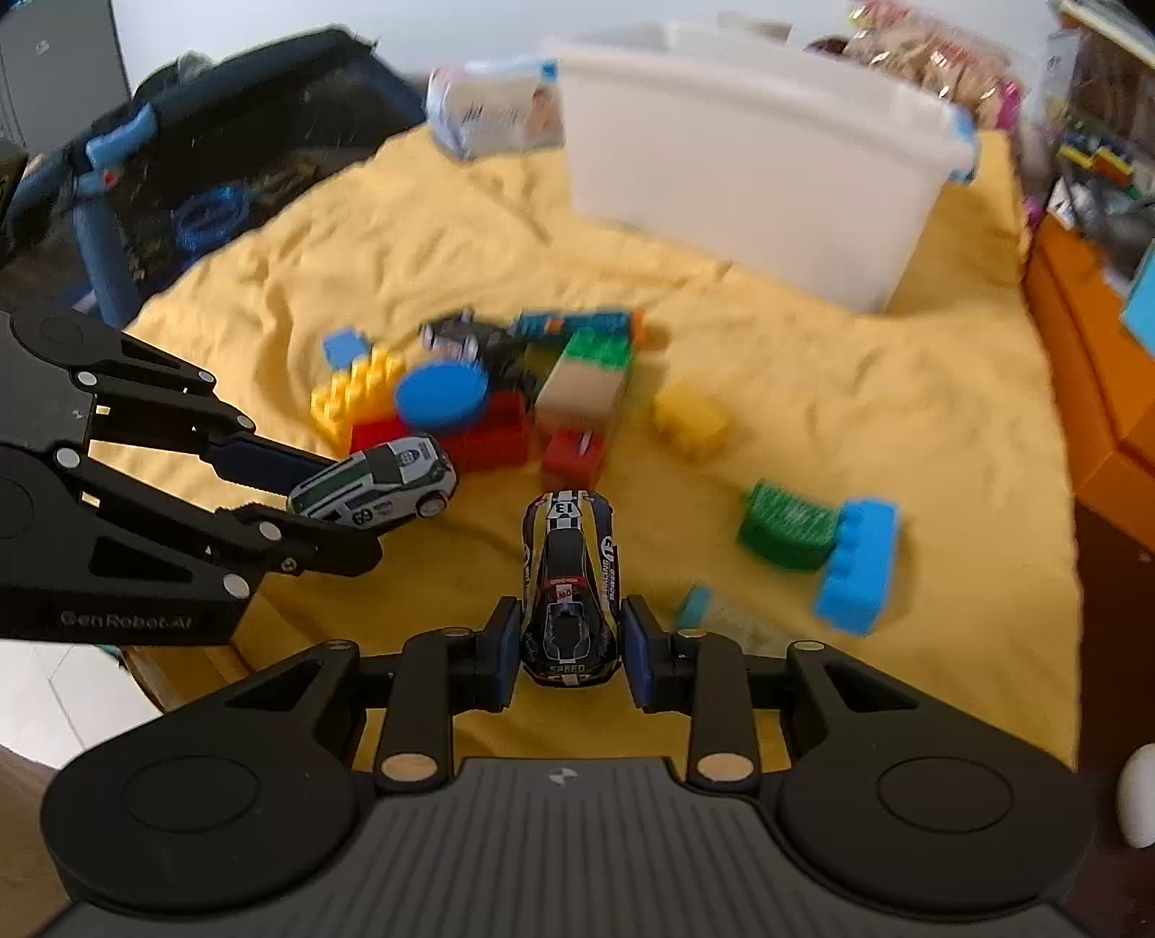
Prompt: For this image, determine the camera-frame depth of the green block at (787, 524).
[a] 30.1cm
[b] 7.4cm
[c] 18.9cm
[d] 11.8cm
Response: c

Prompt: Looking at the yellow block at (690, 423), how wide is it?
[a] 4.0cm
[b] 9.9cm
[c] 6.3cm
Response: a

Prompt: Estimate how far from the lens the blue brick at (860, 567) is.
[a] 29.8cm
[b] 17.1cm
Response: b

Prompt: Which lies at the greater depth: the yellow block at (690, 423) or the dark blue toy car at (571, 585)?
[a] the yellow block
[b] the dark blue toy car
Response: a

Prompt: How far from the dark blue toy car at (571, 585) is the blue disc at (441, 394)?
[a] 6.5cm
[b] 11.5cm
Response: b

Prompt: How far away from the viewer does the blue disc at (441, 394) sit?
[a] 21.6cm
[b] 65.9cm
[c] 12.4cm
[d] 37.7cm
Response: a

